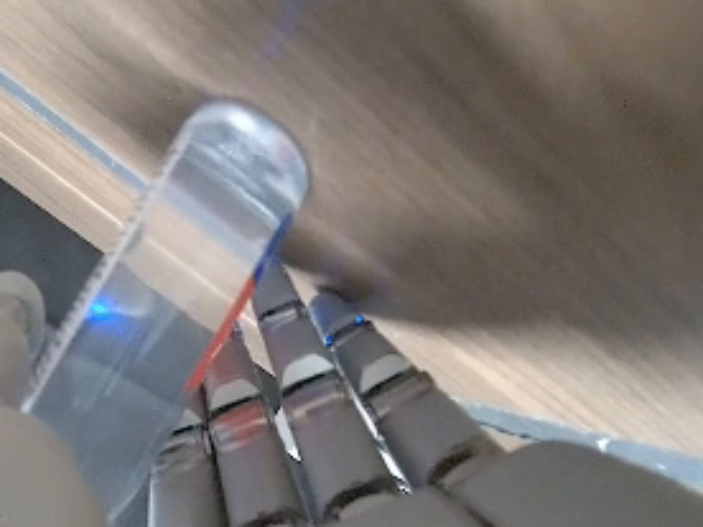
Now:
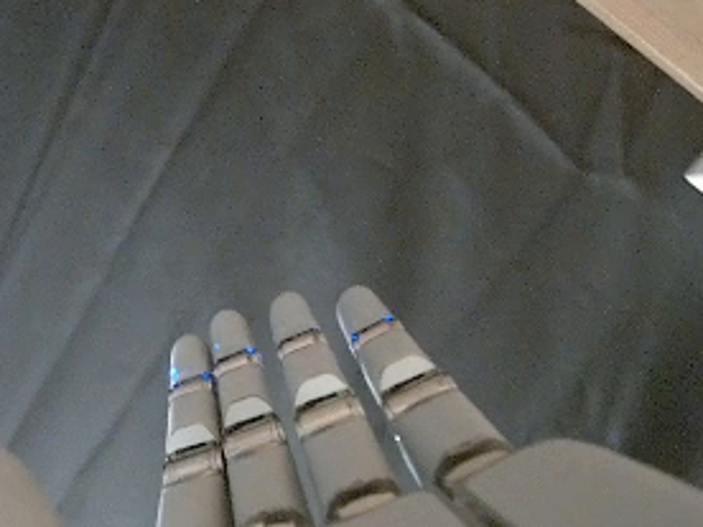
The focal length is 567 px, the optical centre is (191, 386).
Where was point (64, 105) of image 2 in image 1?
out of view
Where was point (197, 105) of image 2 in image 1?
out of view
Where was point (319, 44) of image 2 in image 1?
out of view
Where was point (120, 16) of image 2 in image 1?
out of view
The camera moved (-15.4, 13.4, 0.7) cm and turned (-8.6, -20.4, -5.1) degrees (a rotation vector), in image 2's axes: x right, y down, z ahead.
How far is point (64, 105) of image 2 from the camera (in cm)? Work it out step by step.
Match in image 1: out of view, so can't triangulate
Depth by eye ≈ 52.8 cm
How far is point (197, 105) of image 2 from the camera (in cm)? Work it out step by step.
Match in image 1: out of view, so can't triangulate
Depth by eye ≈ 50.4 cm
